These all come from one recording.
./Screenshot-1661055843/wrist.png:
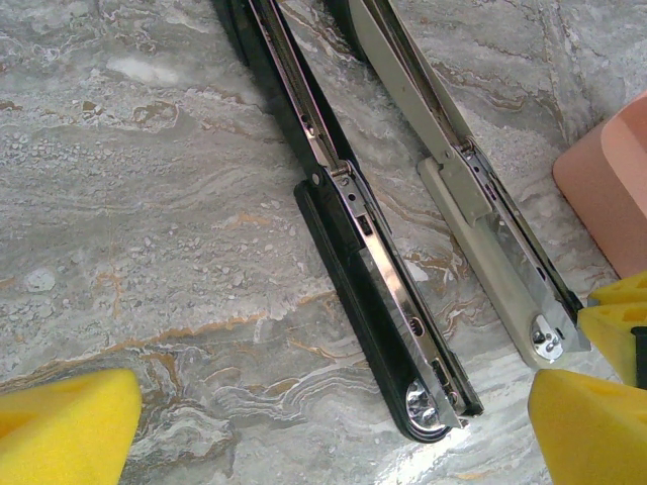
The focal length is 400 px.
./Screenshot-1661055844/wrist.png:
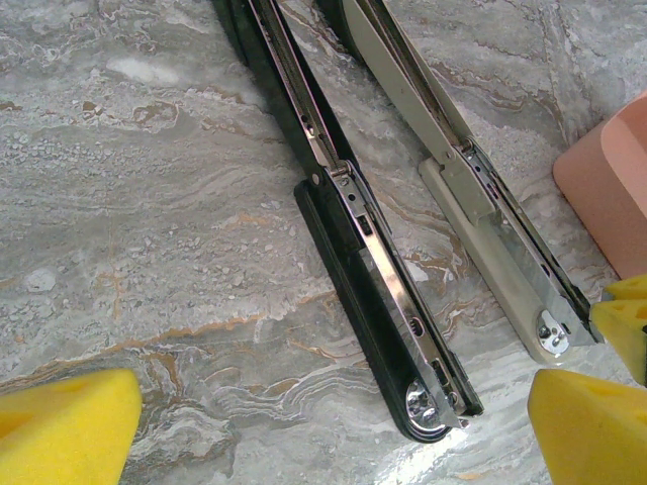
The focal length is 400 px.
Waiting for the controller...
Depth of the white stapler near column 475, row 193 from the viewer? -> The depth is 0.230 metres.
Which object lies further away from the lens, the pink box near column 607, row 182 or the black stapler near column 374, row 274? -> The pink box is the farther one.
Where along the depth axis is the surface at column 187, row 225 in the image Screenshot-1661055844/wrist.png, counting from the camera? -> Depth: 0.193 metres.
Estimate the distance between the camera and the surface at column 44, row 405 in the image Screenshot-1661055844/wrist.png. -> Somewhere near 0.072 metres.
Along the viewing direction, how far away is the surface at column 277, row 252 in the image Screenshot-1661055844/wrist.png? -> Approximately 0.206 metres.
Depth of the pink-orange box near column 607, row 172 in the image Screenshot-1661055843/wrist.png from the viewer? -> It's about 0.253 metres away.
